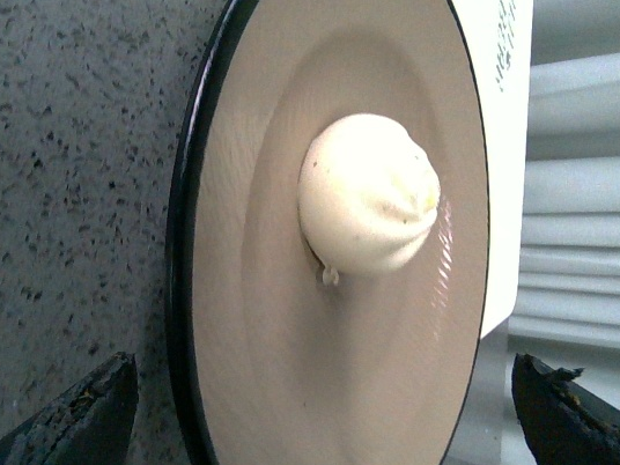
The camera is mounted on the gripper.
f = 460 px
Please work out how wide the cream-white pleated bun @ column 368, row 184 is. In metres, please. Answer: Around 0.047 m, I'd say.
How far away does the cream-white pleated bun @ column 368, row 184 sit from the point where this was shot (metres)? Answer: Somewhere near 0.142 m.
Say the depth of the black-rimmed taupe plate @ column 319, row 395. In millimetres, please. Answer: Around 177 mm.
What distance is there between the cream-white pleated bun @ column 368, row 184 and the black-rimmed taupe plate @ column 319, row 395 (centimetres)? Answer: I'd say 8.3 cm.
